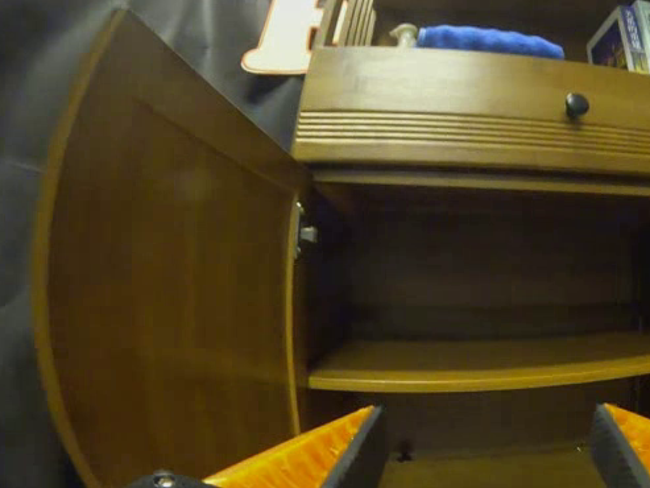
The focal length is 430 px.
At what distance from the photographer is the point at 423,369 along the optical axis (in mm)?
403

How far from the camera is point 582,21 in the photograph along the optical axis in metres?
0.619

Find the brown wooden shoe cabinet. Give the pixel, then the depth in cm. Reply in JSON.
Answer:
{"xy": [524, 132], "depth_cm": 34.7}

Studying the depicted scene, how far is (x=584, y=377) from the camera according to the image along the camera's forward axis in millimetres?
310

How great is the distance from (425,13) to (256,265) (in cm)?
71.7

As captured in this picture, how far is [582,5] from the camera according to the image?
23.06 inches

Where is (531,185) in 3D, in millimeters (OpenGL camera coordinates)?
(187, 61, -348)

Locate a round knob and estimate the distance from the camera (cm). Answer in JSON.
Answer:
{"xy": [576, 106], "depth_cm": 33.1}

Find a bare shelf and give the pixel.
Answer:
(524,360)

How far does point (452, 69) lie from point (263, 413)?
0.393 meters

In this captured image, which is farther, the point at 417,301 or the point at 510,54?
the point at 417,301

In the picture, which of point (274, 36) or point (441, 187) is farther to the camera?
point (274, 36)

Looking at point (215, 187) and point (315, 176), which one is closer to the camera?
point (215, 187)

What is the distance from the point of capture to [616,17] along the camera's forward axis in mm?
495

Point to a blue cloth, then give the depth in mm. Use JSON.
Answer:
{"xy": [491, 41], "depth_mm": 402}

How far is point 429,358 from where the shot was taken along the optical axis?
0.470 m

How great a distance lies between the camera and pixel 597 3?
0.563 metres

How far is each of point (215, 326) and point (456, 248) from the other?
517 millimetres

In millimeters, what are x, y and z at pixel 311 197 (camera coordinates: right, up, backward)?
(-14, 51, -415)

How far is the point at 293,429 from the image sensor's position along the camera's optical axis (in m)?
0.349

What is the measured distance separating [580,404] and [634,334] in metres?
0.211
